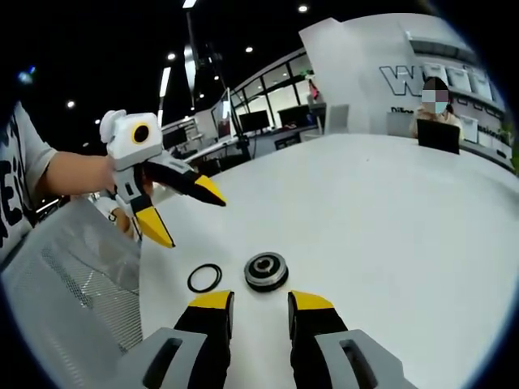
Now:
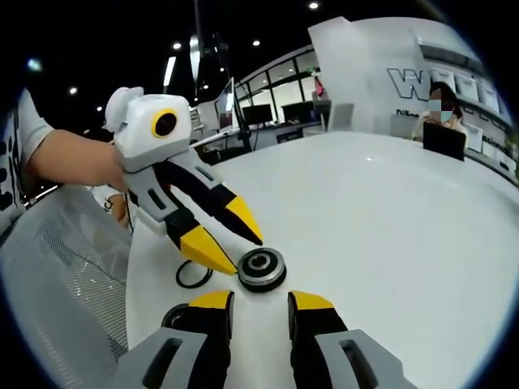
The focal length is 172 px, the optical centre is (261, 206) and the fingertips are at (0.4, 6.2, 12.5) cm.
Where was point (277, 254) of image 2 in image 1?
[280, 258]
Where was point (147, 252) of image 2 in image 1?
[158, 261]
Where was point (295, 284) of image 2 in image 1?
[296, 284]
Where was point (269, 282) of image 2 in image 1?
[272, 283]
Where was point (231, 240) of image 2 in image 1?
[237, 246]
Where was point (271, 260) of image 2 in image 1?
[274, 263]
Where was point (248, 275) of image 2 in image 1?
[254, 277]
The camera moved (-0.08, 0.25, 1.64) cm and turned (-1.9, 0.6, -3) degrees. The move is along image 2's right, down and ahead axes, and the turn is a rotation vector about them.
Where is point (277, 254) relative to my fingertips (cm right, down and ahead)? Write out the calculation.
Same point in image 1: (280, 258)
Lens distortion: small
Without the rotation = (280, 258) rotated by (1.9, -0.6, 3) degrees = (275, 253)
Disparity in x = 275 - 277 = -2 px, too small to triangulate
Depth by eye: about 14.7 cm
Right of the camera: about 1.4 cm
Down from the camera: about 4.3 cm
Offset = (right, down, depth) - fingertips = (1.4, 4.3, 14.7) - (0.4, 6.2, 12.5) = (1.0, -1.9, 2.2) cm
Is that point where the fingertips would close? no
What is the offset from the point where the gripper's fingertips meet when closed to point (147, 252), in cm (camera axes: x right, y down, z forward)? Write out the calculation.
Same point in image 1: (158, 261)
Lens distortion: too large to triangulate
Depth by eye: about 21.2 cm
Right of the camera: about -17.1 cm
Down from the camera: about 7.0 cm
Offset = (right, down, depth) - fingertips = (-17.1, 7.0, 21.2) - (0.4, 6.2, 12.5) = (-17.5, 0.8, 8.7) cm
Is that point where the fingertips would close? no
